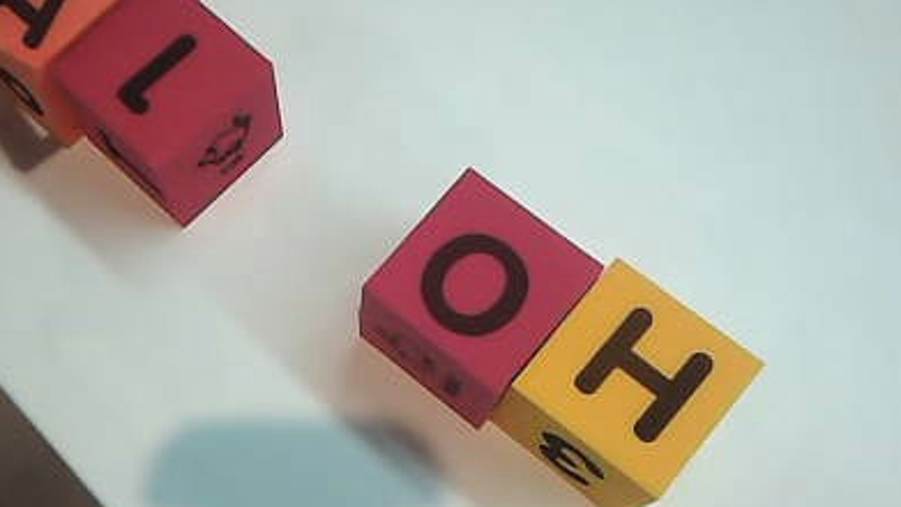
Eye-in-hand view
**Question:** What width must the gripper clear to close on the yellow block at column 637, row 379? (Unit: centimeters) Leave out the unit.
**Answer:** 4.8

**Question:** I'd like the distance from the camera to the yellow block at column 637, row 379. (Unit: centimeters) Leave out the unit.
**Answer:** 29.1

